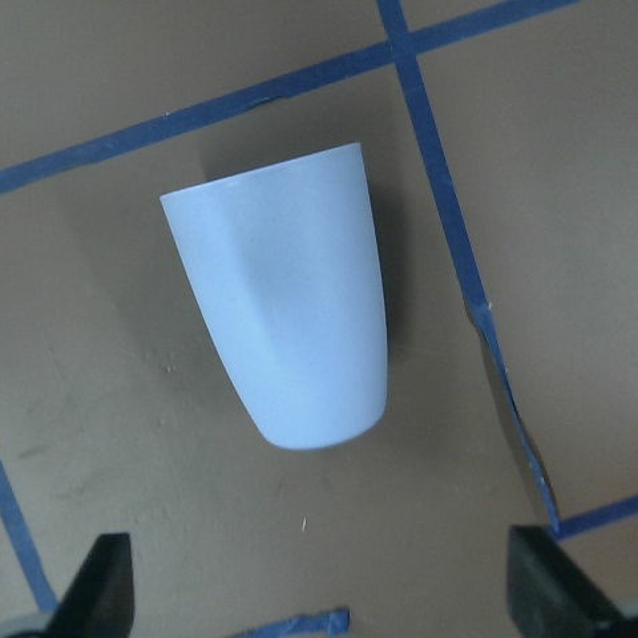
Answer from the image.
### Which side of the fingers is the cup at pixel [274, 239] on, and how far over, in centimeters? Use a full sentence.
The off-center distance of the cup from the gripper centerline is 1.1 cm to the left.

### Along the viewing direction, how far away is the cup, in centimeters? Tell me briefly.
From the lens, the cup is about 21.6 cm away.

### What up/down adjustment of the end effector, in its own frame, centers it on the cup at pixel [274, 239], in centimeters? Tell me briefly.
Go 8.0 cm up.

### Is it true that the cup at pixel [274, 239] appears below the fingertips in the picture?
No.

